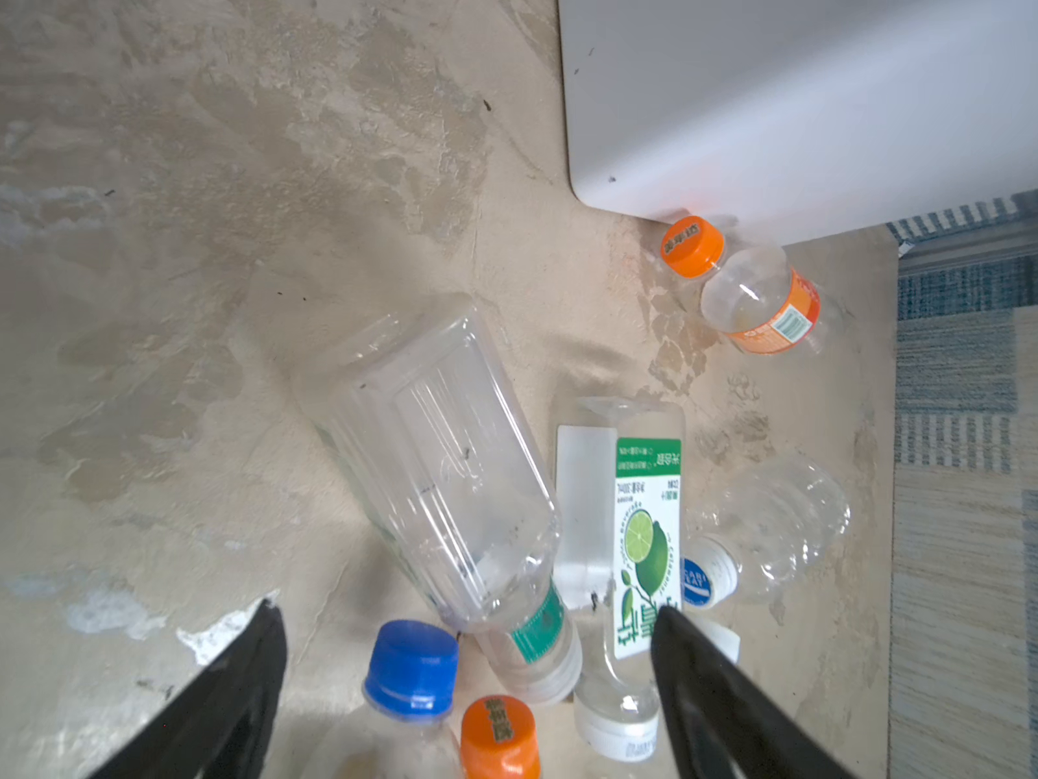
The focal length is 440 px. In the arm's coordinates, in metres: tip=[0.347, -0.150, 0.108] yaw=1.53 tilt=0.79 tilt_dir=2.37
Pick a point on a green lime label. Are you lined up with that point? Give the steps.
Green lime label: at (646, 540)
Going straight down, the gripper lands at: (332, 535)
Offset right in the image ≈ 0.143 m
Offset up in the image ≈ -0.013 m
Image right, in the arm's axes = (cos(yaw), sin(yaw)) = (cos(1.53), sin(1.53)) = (0.041, 0.999)
Image up, in the arm's axes = (-sin(yaw), cos(yaw)) = (-0.999, 0.041)
Move = offset right × image right + offset up × image up = 0.143 × (0.041, 0.999) + (-0.013) × (-0.999, 0.041) = (0.019, 0.142) m
New position = tip + move = (0.347, -0.150) + (0.019, 0.142) = (0.366, -0.008) m
Length of the move = √(0.019² + 0.142²) = 0.143 m
Lined up (within 0.02 m)? 0.143 ≥ 0.02, so no
